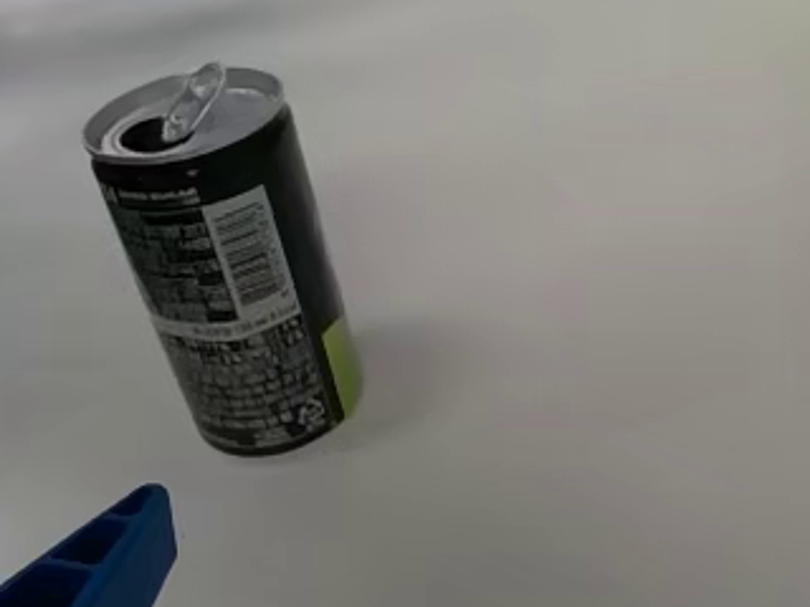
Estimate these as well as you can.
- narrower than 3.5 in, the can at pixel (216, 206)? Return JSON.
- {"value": true}
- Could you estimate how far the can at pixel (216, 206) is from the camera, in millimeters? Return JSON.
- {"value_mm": 247}
